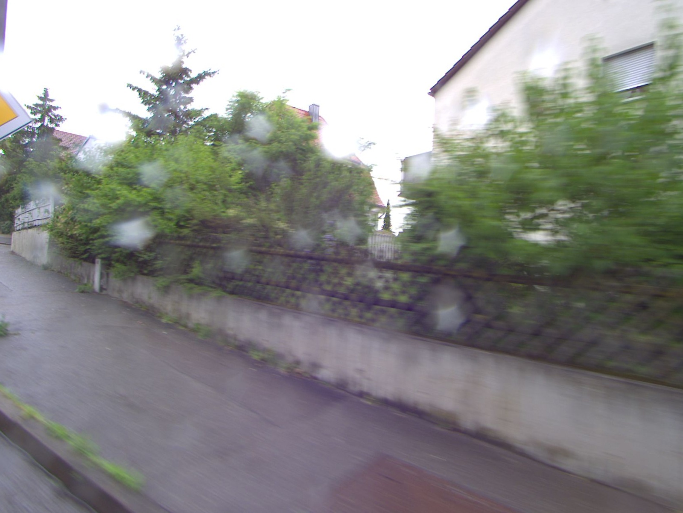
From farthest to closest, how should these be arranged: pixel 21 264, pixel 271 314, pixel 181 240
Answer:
pixel 21 264 > pixel 181 240 > pixel 271 314

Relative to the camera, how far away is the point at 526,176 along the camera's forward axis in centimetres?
391

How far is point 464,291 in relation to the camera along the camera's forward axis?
4.03 metres

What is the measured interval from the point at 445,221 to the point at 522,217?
774 millimetres

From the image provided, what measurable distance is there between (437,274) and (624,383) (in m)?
1.64

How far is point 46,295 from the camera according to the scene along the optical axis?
27.3 ft

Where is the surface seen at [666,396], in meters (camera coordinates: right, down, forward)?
(2.25, 0.94, 2.96)

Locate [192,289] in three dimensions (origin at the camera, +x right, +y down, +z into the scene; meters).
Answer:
(-2.29, 0.49, 6.41)

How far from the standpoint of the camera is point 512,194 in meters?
4.02

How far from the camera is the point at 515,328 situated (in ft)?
11.6

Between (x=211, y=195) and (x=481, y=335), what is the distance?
6717mm

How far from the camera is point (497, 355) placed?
374 cm

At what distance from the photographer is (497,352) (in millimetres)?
3997

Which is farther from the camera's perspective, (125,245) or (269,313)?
(125,245)

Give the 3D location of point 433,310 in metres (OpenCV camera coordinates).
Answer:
(0.94, 0.53, 4.31)

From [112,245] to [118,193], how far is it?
103 centimetres

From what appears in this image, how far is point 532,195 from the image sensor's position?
11.6ft

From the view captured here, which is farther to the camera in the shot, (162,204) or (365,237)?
(365,237)

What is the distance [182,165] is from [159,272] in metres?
2.78

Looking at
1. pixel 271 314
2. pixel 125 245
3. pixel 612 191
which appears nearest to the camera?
pixel 612 191

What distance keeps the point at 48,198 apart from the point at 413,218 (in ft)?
42.1

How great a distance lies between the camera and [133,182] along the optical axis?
8.76 m

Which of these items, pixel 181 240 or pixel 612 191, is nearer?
pixel 612 191
